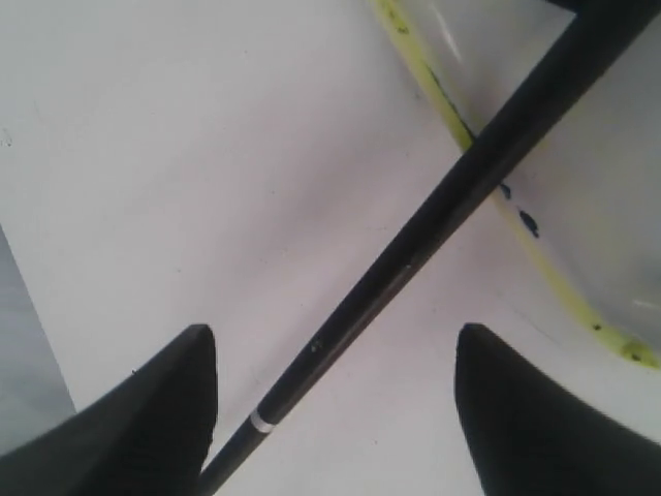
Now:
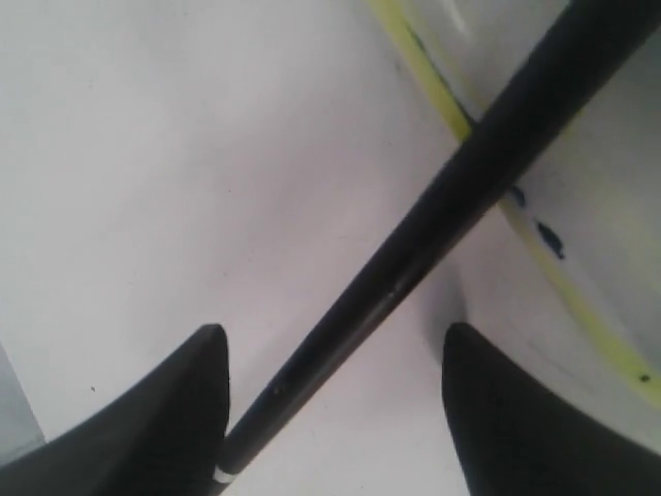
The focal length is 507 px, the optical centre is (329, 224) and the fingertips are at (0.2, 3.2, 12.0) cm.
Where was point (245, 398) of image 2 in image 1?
[287, 356]
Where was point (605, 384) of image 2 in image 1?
[570, 338]
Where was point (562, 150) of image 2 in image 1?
[539, 155]
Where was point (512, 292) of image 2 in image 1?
[500, 268]
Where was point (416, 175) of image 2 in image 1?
[427, 177]
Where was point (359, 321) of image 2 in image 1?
[383, 289]
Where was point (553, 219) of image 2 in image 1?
[532, 208]
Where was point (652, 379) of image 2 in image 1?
[602, 328]
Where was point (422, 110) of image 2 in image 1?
[434, 126]
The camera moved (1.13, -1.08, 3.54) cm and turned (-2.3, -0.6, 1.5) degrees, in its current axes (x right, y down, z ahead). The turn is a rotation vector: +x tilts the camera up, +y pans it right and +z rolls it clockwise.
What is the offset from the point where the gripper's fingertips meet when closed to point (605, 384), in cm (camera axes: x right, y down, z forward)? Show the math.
Match in image 1: (570, 338)
Lens distortion: small
Corrected for the turn = (570, 338) rotated by (2.3, 0.6, -1.5) degrees = (577, 311)
Shift in y = 311 - 384 = -73 px
Pixels from centre = 311 - 224 = 87 px
Depth = (focal length · move down - pixels from centre · move ahead) / shift = (507 · (-1.08) - 87 · 3.54) / (-73) = (-547.56 - 307.98) / (-73) = -855.54 / (-73) = 11.7 cm
Right of the camera = (x - centre x) · depth / focal length = (605 - 329) · 11.7 / 507 = 6.4 cm
Down from the camera = (y - centre y) · depth / focal length = (384 - 224) · 11.7 / 507 = 3.7 cm
Offset = (right, down, depth) - fingertips = (6.4, 3.7, 11.7) - (0.2, 3.2, 12.0) = (6.2, 0.5, -0.3) cm
Would the fingertips close on that exact spot? no
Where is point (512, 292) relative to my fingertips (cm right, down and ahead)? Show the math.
Match in image 1: (500, 268)
Lens distortion: small
Corrected for the turn = (500, 268) rotated by (2.3, 0.6, -1.5) degrees = (506, 243)
Shift in y = 243 - 292 = -49 px
Pixels from centre = 243 - 224 = 19 px
Depth = (focal length · move down - pixels from centre · move ahead) / shift = (507 · (-1.08) - 19 · 3.54) / (-49) = (-547.56 - 67.26) / (-49) = -614.82 / (-49) = 12.5 cm
Right of the camera = (x - centre x) · depth / focal length = (512 - 329) · 12.5 / 507 = 4.5 cm
Down from the camera = (y - centre y) · depth / focal length = (292 - 224) · 12.5 / 507 = 1.7 cm
Offset = (right, down, depth) - fingertips = (4.5, 1.7, 12.5) - (0.2, 3.2, 12.0) = (4.3, -1.5, 0.5) cm
Would the fingertips close on that exact spot? maybe
